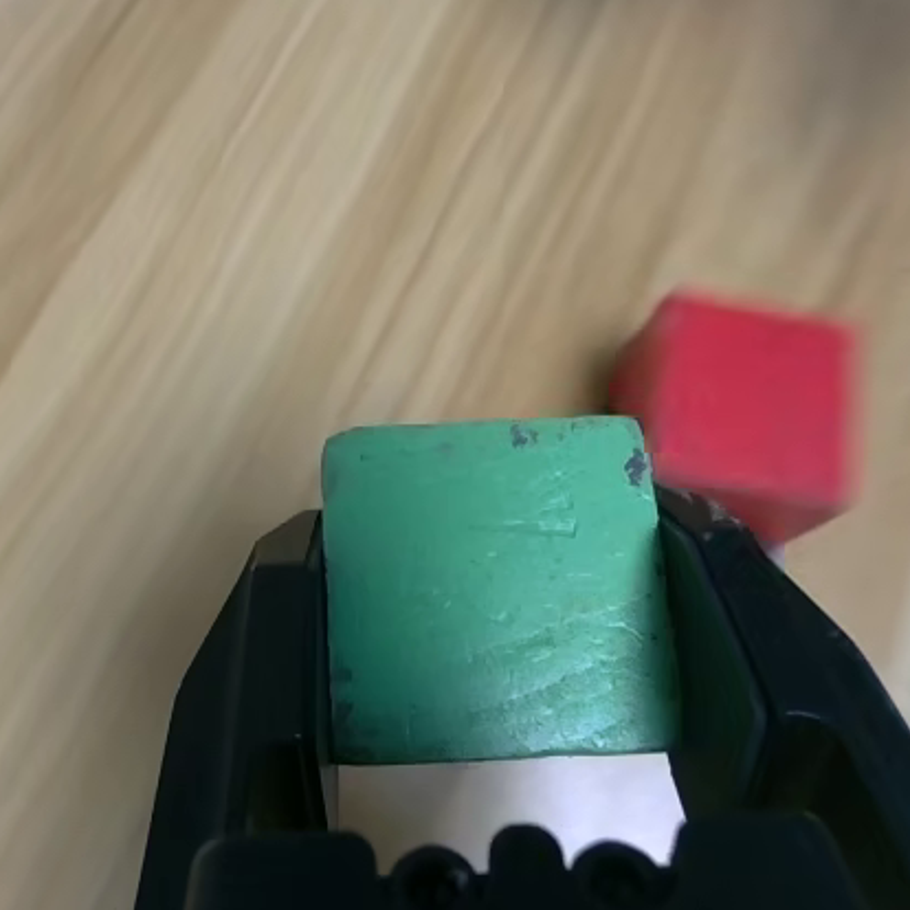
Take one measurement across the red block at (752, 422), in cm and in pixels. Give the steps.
Actual span: about 5.1 cm
Opposite edges: (613, 391), (853, 445)
Apparent span = sqrt((853 - 613)^2 + (445 - 391)^2) = 246 px
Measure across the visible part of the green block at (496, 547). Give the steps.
Actual span: about 4.2 cm
Opposite edges: (491, 424), (507, 757)
Apparent span = sqrt((507 - 491)^2 + (757 - 424)^2) = 333 px
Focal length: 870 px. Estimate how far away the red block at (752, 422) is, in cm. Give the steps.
Depth = focal length * actual span / apparent span = 870 * 5.1 / 246 = 18.0 cm
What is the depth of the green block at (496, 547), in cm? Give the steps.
Depth = focal length * actual span / apparent span = 870 * 4.2 / 333 = 11.0 cm
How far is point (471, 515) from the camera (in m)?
0.11
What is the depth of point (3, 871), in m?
0.18
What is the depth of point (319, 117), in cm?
23.1
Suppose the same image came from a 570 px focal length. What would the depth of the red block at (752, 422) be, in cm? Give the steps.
Depth = focal length * actual span / apparent span = 570 * 5.1 / 246 = 11.8 cm
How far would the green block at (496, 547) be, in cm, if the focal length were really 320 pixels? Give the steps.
Depth = focal length * actual span / apparent span = 320 * 4.2 / 333 = 4.0 cm
